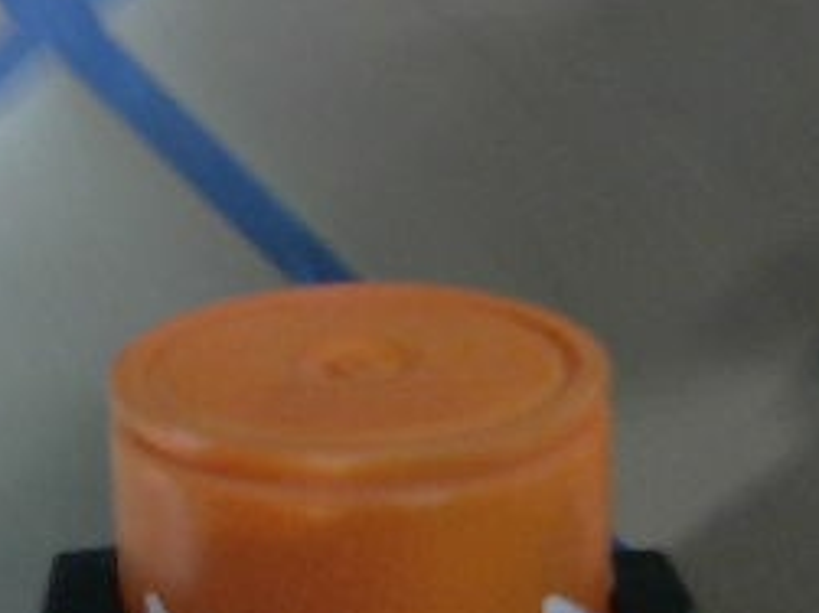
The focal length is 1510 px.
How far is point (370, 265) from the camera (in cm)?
27.5
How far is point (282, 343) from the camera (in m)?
0.15
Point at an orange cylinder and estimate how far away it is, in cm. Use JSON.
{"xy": [363, 471], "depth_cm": 12.4}
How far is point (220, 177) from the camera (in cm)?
27.2
